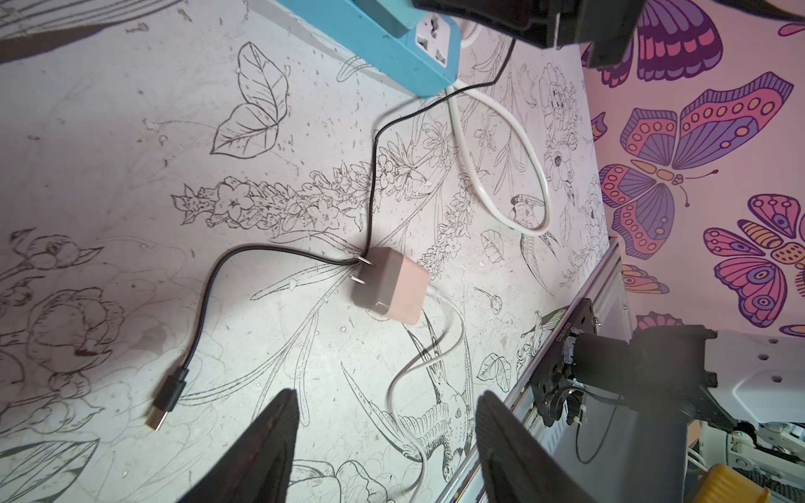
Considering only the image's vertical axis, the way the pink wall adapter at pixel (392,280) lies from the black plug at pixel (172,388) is up.
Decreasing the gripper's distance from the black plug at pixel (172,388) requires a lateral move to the left.
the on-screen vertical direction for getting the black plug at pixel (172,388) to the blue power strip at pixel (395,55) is up
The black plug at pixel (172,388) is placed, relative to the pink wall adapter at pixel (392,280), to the left in this shot.
